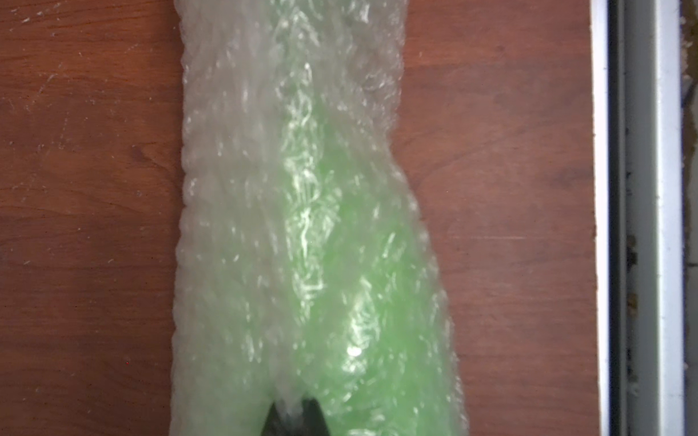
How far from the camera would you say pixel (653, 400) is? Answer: Its depth is about 0.181 m.
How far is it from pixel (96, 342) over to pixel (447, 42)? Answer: About 0.208 m apart.
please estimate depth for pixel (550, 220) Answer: The depth is 0.172 m.
